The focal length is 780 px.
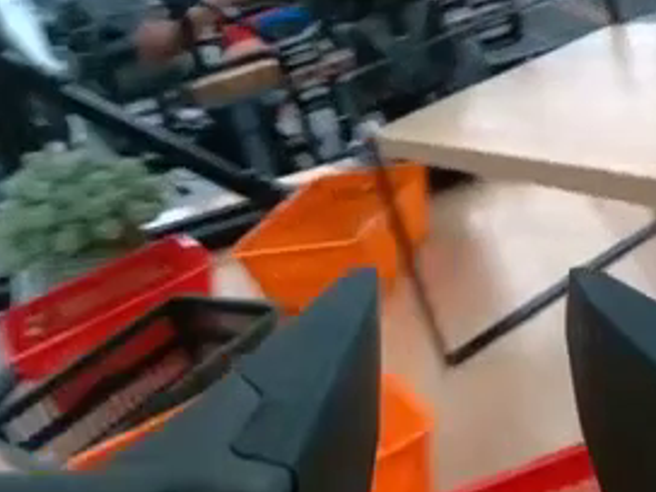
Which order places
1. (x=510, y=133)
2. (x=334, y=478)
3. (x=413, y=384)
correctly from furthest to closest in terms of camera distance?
(x=413, y=384) > (x=510, y=133) > (x=334, y=478)

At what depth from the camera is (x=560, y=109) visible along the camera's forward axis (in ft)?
1.17

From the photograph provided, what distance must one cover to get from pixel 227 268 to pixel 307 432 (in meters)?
0.68

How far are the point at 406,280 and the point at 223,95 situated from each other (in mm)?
1430

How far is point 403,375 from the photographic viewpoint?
0.47 m

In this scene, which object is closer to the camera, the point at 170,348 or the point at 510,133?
the point at 510,133

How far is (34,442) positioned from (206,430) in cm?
46.4

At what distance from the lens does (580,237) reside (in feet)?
1.83

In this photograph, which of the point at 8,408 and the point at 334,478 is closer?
the point at 334,478

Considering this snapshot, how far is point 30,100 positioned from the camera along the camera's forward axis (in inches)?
29.60

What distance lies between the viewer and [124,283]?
648 millimetres

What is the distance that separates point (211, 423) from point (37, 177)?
2.160ft

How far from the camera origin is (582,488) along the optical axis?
274 millimetres

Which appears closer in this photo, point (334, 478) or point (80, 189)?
point (334, 478)

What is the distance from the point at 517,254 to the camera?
568mm

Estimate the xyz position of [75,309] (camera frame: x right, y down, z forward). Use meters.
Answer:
(-0.193, 0.048, 0.641)

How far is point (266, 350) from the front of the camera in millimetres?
80

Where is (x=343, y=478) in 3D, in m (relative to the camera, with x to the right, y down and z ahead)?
(0.002, 0.022, 0.078)

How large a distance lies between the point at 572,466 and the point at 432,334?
0.20 m

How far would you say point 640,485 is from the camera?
8.2 cm

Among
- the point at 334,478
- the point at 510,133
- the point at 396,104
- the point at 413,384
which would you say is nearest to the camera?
the point at 334,478

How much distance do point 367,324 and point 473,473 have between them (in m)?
0.31

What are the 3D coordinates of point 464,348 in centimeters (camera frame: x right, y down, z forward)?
(8.2, 6.1, 47.0)
